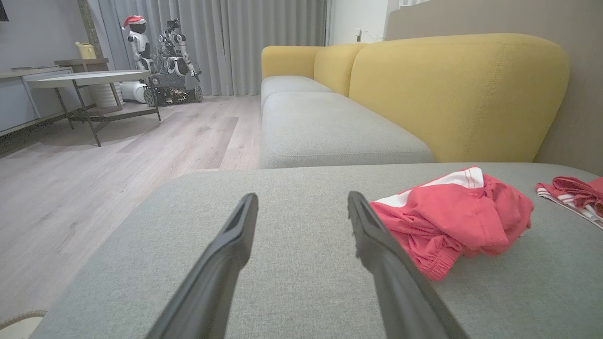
Q: the round table located at (89,78) or the red hat located at (134,20) nearer to camera
A: The round table
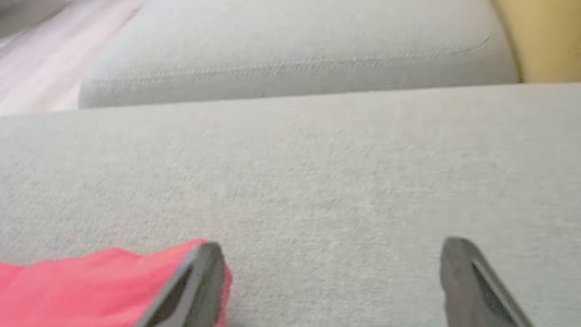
Q: the spot at (560,196) or the spot at (470,44) nearer to camera
A: The spot at (560,196)
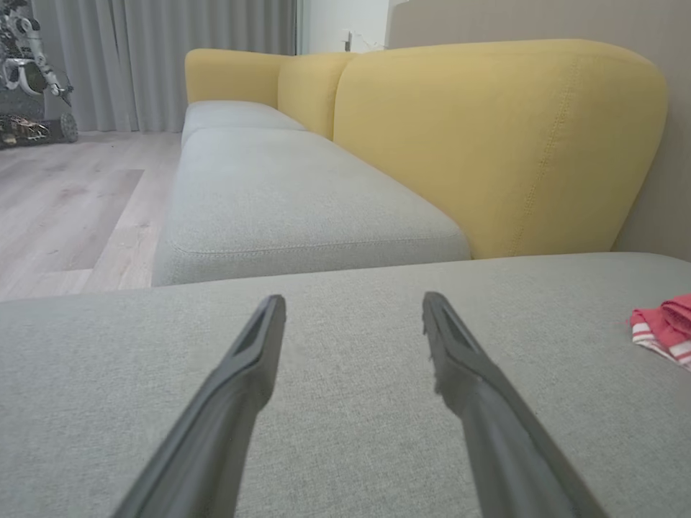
Q: the spot at (154,50) or the spot at (101,494) nearer to camera
A: The spot at (101,494)
